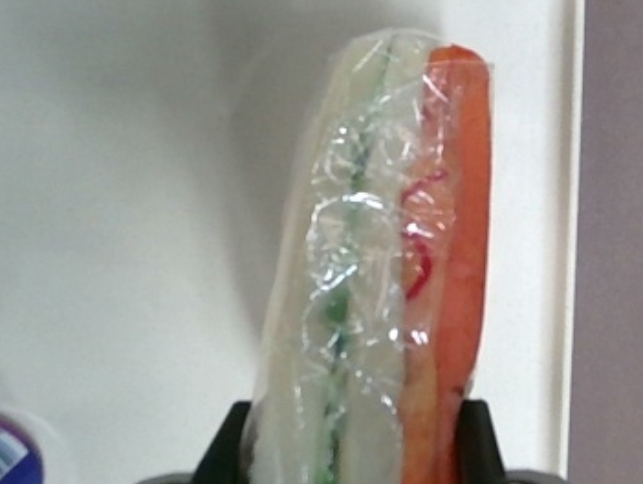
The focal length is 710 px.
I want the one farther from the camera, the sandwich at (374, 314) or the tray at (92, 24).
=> The tray.
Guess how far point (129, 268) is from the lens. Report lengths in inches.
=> Around 11.1 inches.
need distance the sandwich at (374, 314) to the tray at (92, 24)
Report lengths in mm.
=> Around 174 millimetres.
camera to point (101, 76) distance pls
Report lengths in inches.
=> Around 10.3 inches.
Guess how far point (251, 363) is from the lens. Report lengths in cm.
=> Around 28.8 centimetres.
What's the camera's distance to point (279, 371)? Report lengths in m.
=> Around 0.141 metres.
